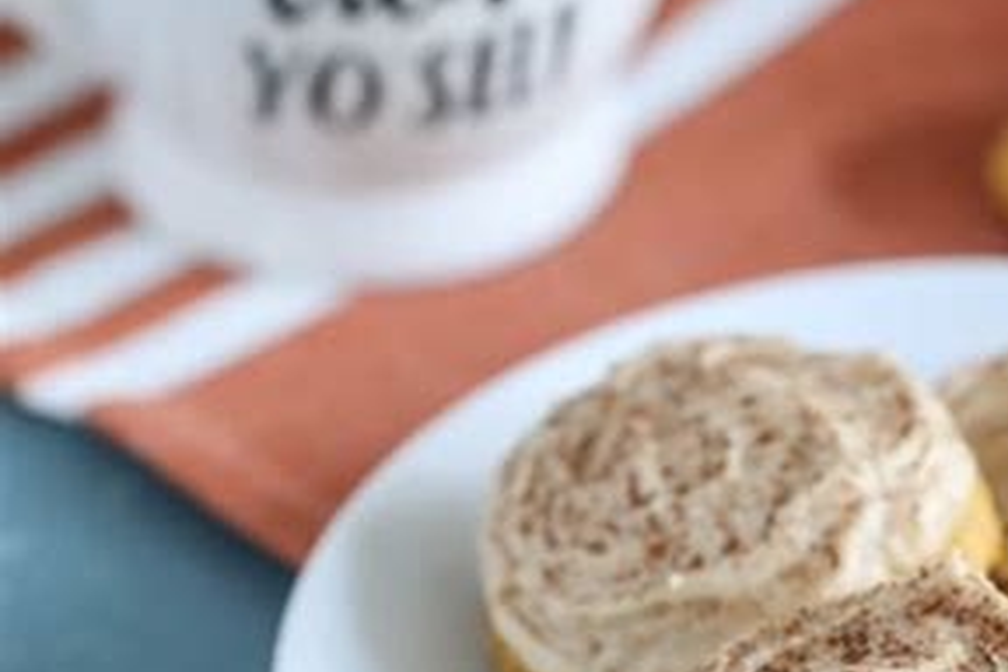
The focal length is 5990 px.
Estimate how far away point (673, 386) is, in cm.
77.0
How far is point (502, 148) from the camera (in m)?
0.88
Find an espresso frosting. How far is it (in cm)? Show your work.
Pixel: (712, 505)
Edge pixels: (484, 593), (950, 418)
Span in the image = √((950 − 484)² + (593 − 418)²) = 498 px
Actual span ≈ 6.2 cm
Distance from the camera = focal length × actual span / span in the image = 5990 × 6.2 / 498 = 74.6 cm
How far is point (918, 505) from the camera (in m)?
0.74
